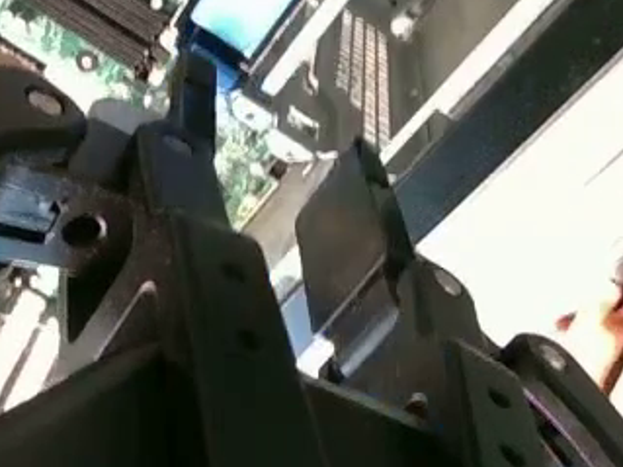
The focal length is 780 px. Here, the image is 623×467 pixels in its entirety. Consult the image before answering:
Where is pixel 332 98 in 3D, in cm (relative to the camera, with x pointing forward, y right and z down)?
(27.7, 0.7, -4.8)

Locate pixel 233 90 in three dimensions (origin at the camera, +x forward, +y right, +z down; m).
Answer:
(0.238, -0.024, -0.044)

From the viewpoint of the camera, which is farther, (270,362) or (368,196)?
(368,196)

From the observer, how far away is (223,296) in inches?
3.40

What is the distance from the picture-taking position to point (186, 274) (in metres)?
0.086

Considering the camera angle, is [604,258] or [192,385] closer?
[192,385]

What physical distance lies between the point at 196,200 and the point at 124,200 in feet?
0.035

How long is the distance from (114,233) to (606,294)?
39.1cm

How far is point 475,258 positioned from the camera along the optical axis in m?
0.462

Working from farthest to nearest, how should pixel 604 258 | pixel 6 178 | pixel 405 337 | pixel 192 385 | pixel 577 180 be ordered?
pixel 604 258
pixel 577 180
pixel 405 337
pixel 6 178
pixel 192 385

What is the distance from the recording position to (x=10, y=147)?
9.4 centimetres

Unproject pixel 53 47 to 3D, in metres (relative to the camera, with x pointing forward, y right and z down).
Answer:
(0.380, -0.132, -0.095)

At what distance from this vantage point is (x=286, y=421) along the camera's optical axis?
2.98 inches

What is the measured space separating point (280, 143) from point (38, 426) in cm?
18.5

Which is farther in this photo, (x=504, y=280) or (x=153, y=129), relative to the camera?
(x=504, y=280)

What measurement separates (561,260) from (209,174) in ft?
1.248

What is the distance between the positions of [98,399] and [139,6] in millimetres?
318

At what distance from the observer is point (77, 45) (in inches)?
14.92

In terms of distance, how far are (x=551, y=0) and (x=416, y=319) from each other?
0.398ft

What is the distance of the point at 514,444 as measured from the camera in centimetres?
9.3

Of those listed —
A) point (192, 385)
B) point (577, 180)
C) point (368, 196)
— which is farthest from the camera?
point (577, 180)

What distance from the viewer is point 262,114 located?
240 millimetres

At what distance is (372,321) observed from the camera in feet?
0.420
